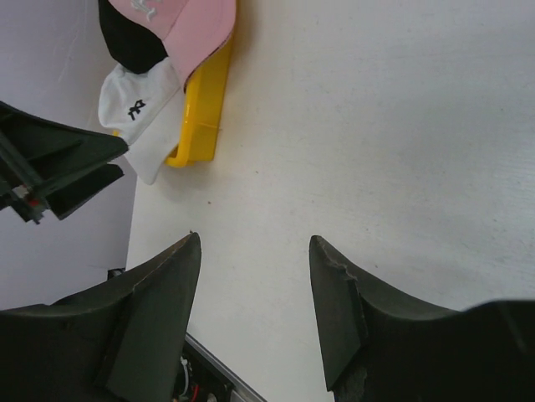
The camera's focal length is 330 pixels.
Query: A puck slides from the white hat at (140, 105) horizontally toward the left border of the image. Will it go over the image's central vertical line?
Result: no
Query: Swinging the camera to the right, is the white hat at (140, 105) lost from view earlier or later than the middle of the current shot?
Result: earlier
